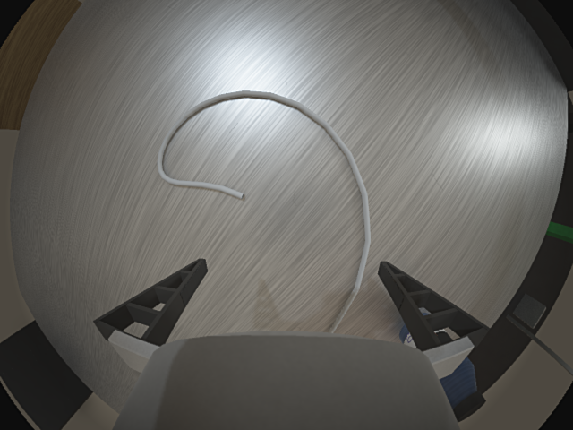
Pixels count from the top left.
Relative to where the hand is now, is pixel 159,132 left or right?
left

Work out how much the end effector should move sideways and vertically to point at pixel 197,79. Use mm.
left 96 millimeters; up 138 millimeters

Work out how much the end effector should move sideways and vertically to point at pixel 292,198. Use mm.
left 1 millimeter; up 19 millimeters

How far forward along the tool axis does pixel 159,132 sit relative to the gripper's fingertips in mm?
93 millimeters

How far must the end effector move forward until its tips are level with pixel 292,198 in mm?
79 millimeters

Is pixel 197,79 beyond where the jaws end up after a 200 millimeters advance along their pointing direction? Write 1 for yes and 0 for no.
0

